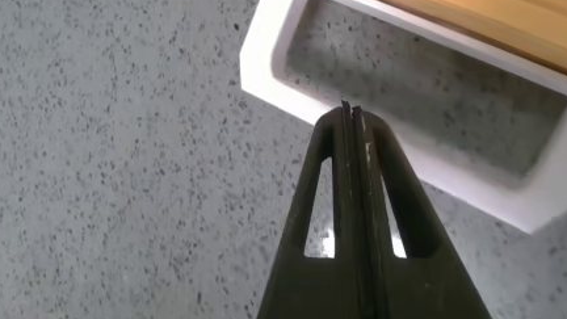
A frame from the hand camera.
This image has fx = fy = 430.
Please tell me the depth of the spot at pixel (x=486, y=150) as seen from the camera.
Approximately 19 centimeters

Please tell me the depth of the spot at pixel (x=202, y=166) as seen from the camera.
Approximately 26 centimeters

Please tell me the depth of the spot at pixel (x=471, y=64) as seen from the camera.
Approximately 19 centimeters

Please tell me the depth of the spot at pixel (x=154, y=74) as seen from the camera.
Approximately 26 centimeters

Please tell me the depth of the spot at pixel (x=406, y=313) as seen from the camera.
Approximately 7 centimeters

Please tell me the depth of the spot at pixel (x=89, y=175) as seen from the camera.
Approximately 29 centimeters

